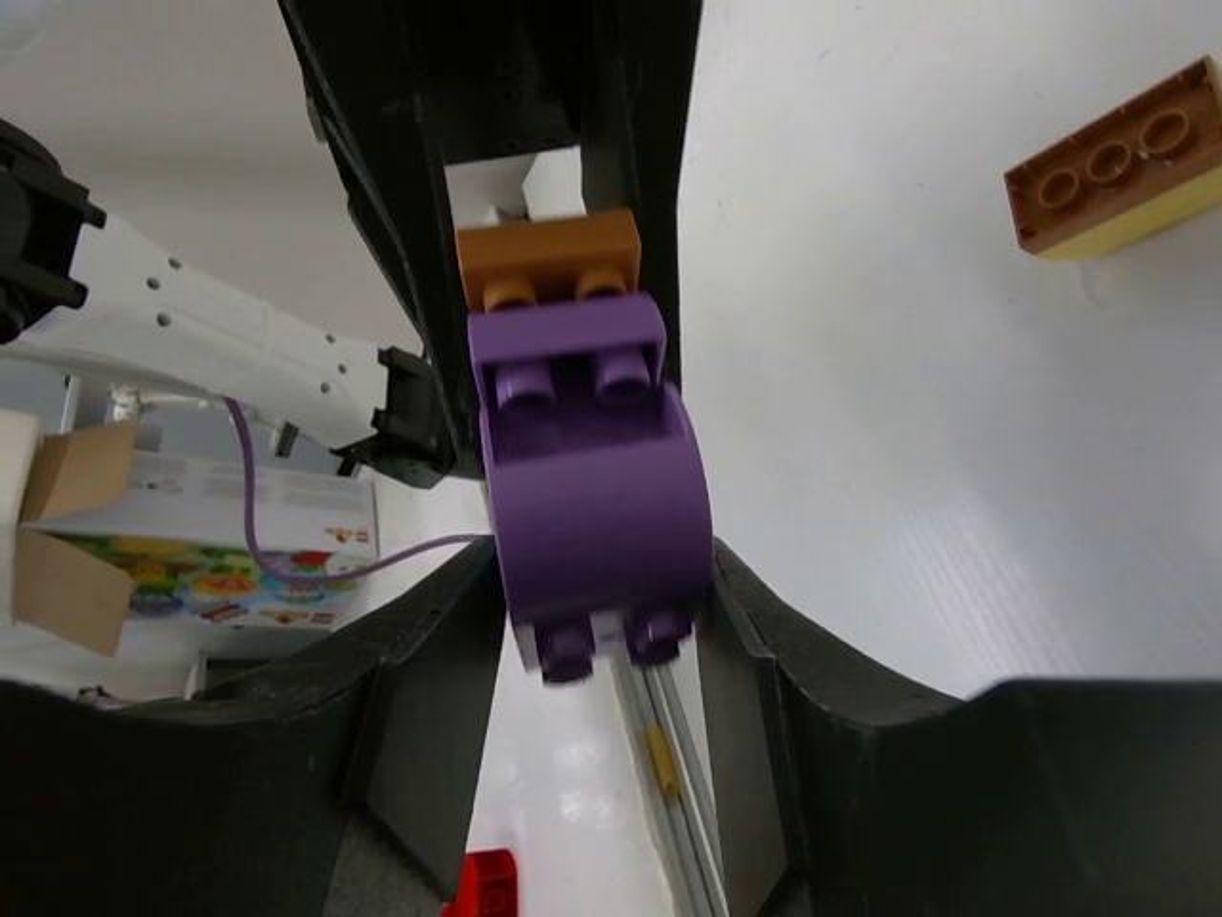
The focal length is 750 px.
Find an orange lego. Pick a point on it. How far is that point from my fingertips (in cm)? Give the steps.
Where the fingertips would meet: at (598, 549), depth ≈ 14.9 cm
Orange lego: at (1138, 170), depth ≈ 23.3 cm
Ahead = object depth - fingertip depth = 23.3 - 14.9 = 8.4 cm
Right of the fingertips ≈ 16.6 cm
Down from the fingertips ≈ -10.8 cm
Straight-line distance = √(ahead² + right² + down²) = √(8.4² + 16.6² + (-10.8)²) = 21.5 cm
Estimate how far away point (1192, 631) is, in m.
0.22
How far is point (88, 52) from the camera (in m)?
0.57
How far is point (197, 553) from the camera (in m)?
0.79
